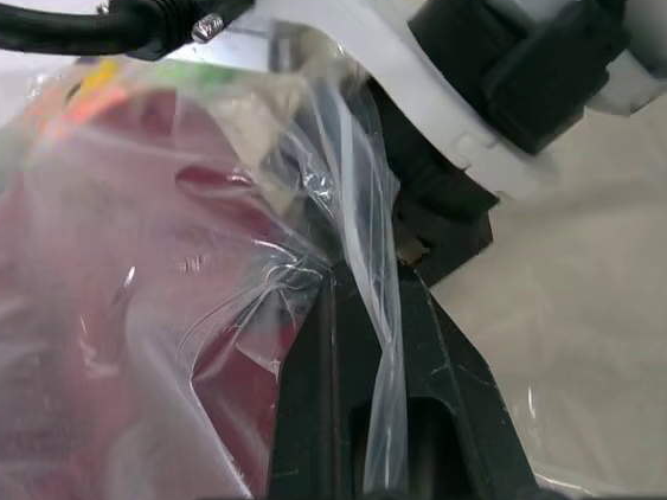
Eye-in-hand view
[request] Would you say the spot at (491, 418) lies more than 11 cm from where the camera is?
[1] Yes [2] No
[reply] 2
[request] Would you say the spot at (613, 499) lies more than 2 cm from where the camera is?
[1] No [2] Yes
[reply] 2
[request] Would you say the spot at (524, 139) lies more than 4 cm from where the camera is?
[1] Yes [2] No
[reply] 1
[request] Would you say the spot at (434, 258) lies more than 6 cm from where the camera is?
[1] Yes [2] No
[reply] 1
